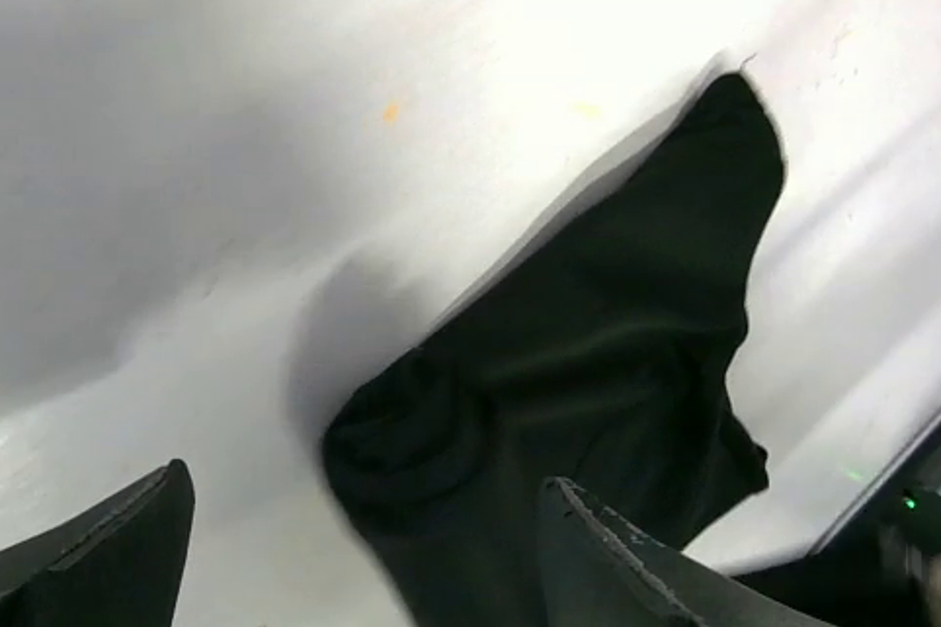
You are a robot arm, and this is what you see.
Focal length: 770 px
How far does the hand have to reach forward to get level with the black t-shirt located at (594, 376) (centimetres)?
9.4
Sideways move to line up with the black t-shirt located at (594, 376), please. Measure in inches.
right 2.9
